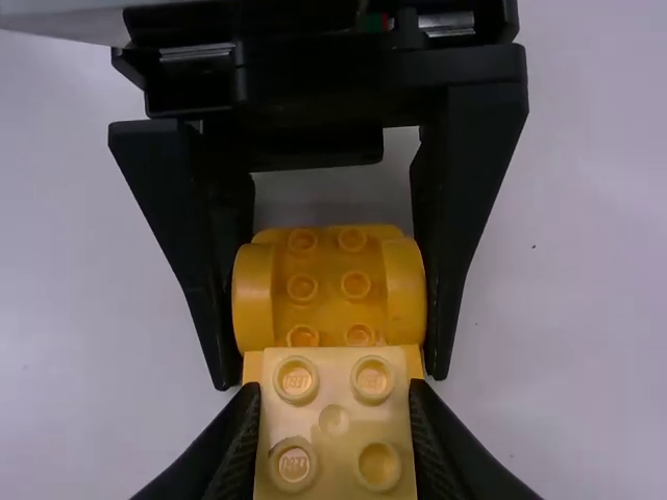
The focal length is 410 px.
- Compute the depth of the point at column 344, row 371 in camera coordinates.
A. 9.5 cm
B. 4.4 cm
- A
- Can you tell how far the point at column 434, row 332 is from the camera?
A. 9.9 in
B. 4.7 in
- B
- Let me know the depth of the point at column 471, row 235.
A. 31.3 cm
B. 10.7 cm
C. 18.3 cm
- B
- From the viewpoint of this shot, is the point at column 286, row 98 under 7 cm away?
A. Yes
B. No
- B
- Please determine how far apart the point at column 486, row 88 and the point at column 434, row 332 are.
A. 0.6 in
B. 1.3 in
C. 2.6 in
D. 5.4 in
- C
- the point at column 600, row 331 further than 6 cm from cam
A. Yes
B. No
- A
